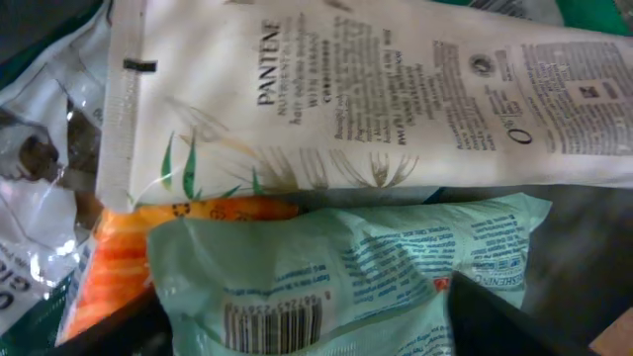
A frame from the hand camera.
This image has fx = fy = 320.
Input: Find the displacement vector from the gripper fingertips to the printed barcode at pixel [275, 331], in centimeters, with components along the camera axes, x right, y down, z forward.
Output: (-0.9, 0.2, -2.1)
Input: The camera defines the axes x right, y down, z forward. What's the position of the orange packet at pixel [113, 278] relative to it in centimeters?
Output: (-5.6, 2.7, 8.6)
